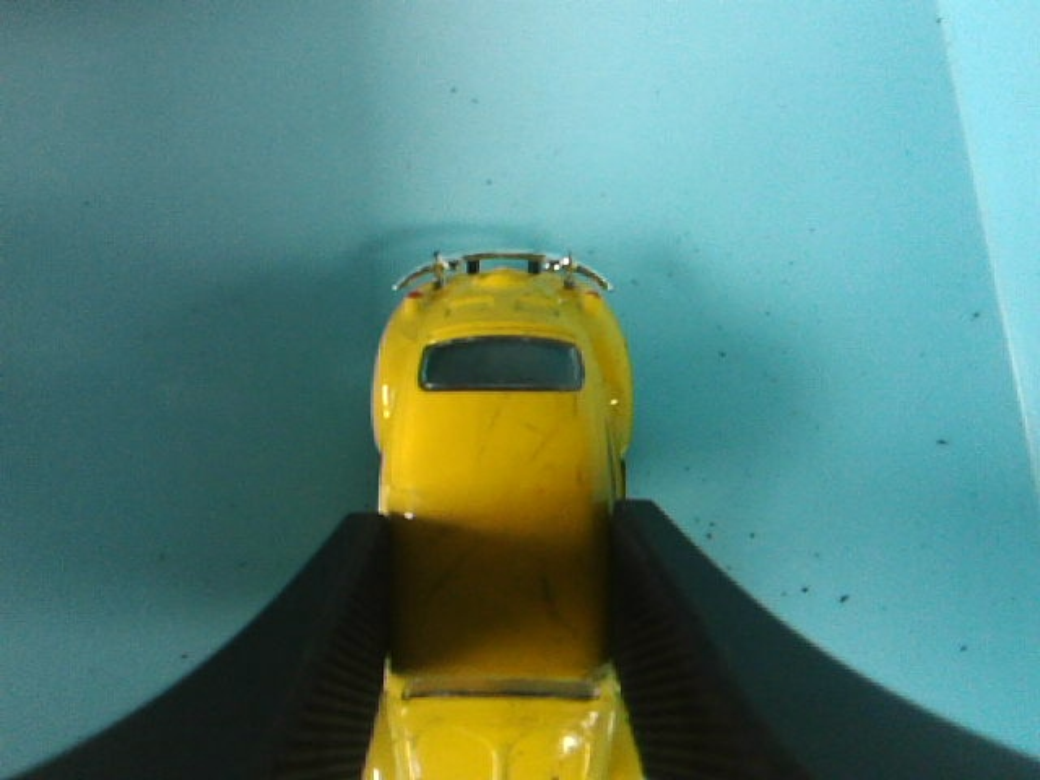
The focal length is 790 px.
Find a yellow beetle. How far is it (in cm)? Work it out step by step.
Location: (504, 382)
Edges: (387, 515), (608, 515)
Size in the image = 608 - 387 = 221 px
Physical size ≈ 3.1 cm
Distance from the camera = focal length × physical size / size in the image = 790 × 3.1 / 221 = 11.1 cm
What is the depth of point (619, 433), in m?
0.14
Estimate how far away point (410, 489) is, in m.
0.11
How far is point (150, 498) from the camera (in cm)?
17.1
